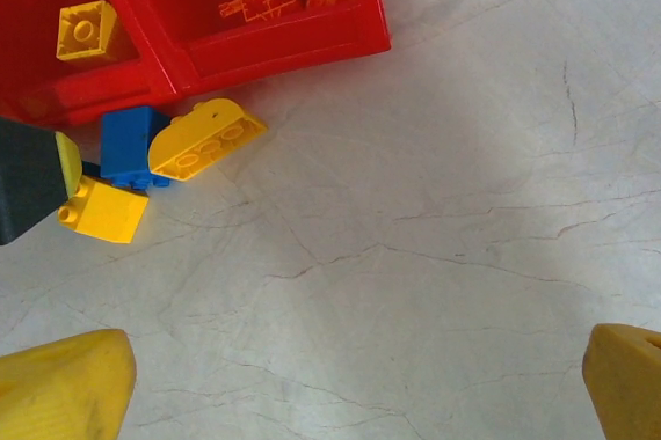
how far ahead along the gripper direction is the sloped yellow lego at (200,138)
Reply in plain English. Projected onto the approach axis, the distance from the fingertips to the sloped yellow lego at (200,138) comes to 16.5 centimeters.
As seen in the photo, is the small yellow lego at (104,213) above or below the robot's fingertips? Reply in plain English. The small yellow lego at (104,213) appears above the robot's fingertips in the photo.
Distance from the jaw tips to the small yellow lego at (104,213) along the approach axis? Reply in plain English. In the pointing direction, the distance still to close between the jaws and the small yellow lego at (104,213) is 16.4 centimeters.
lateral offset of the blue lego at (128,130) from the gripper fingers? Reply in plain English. Measured sideways from the fingers, the position of the blue lego at (128,130) is 13.1 centimeters to the left.
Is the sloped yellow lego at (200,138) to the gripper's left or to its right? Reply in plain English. Aligning the TCP with the sloped yellow lego at (200,138) requires a shift to the left.
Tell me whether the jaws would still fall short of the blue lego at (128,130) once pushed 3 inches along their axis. yes
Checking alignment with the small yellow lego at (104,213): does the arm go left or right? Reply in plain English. The small yellow lego at (104,213) is positioned to the gripper's left.
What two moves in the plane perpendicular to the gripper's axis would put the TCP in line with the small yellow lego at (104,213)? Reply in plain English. The alignment correction needed for the small yellow lego at (104,213) in the gripper's frame is 14.8 centimeters to the left and 6.4 centimeters down.
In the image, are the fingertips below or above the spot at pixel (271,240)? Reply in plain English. The fingertips appear below the spot at pixel (271,240) in the image.
